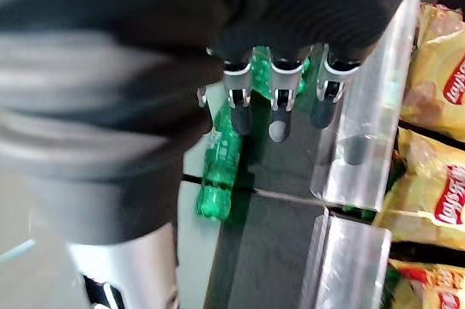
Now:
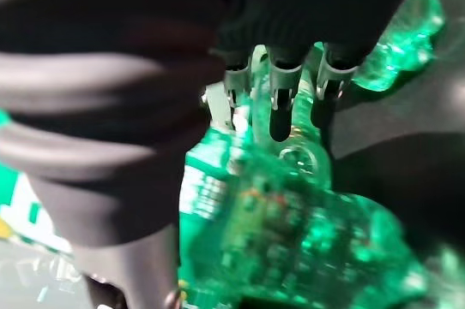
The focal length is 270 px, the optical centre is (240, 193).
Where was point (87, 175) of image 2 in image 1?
on the gripper
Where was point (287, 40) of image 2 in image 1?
on the gripper
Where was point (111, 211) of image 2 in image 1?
on the gripper
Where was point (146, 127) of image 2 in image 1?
on the gripper
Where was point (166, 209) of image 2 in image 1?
on the gripper
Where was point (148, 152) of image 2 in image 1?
on the gripper
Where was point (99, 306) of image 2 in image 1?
on the gripper
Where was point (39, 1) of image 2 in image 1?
on the gripper
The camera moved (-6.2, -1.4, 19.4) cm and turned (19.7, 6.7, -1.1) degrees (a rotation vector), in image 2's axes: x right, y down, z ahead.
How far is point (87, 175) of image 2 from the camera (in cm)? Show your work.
Same point in image 1: it moves with the camera, so can't triangulate
Estimated depth ≈ 5.2 cm
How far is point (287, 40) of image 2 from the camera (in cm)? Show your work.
Same point in image 1: it moves with the camera, so can't triangulate
Estimated depth ≈ 8.2 cm
